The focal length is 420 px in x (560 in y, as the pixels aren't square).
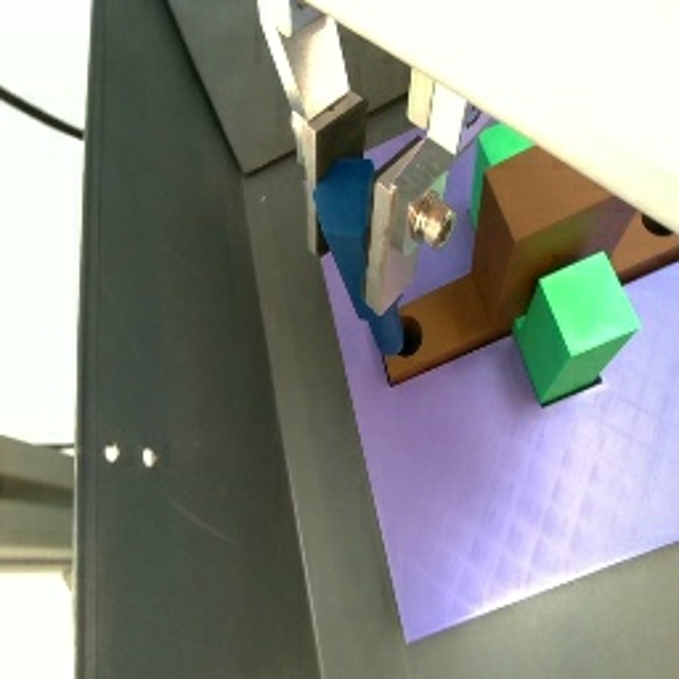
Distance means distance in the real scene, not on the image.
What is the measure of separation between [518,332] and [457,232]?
2.52 inches

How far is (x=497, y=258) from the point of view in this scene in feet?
0.631

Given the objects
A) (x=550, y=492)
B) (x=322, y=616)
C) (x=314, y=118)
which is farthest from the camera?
(x=322, y=616)

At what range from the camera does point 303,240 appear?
35.5 cm

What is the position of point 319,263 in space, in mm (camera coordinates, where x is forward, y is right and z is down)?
(344, -10, -49)

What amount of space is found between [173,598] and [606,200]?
22.6 centimetres

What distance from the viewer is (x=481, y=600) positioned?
20.3 centimetres

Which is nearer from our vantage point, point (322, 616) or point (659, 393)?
point (659, 393)

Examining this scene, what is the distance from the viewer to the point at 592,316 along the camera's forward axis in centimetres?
17.7

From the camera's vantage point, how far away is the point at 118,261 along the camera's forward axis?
0.222 meters

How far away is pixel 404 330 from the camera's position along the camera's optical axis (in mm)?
256

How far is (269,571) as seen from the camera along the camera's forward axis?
25.0 cm

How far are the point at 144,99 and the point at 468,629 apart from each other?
33.5 centimetres

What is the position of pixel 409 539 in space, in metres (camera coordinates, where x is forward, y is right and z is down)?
(0.219, 0.041, 0.078)

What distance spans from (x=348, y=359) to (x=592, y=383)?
0.441 feet

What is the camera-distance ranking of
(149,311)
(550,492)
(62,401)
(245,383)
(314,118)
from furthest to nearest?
(62,401)
(245,383)
(149,311)
(550,492)
(314,118)

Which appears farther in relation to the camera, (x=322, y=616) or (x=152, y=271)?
(x=322, y=616)

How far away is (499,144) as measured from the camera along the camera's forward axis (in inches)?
8.38

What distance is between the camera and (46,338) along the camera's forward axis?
36.2 cm

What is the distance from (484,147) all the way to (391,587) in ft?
0.666

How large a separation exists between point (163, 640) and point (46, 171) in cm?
41.2

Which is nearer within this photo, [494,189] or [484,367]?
[494,189]

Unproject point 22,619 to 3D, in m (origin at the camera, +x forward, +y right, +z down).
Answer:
(0.269, -0.202, 0.136)
